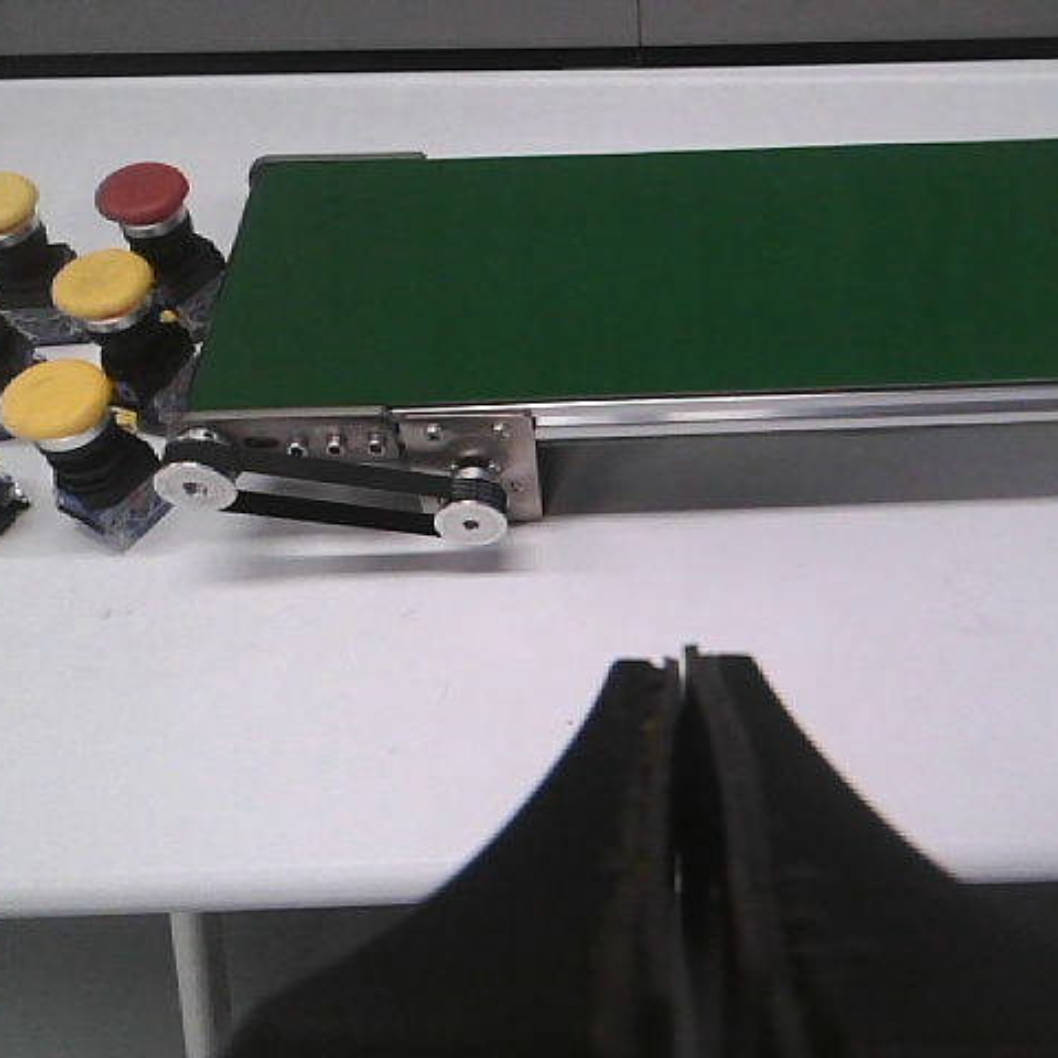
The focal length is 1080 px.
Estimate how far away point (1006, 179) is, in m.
0.48
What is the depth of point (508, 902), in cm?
7.1
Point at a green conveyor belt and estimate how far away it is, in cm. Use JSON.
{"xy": [805, 256], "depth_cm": 45.0}
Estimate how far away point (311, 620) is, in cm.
42.5
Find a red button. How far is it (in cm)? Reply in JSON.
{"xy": [144, 197], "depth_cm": 46.7}
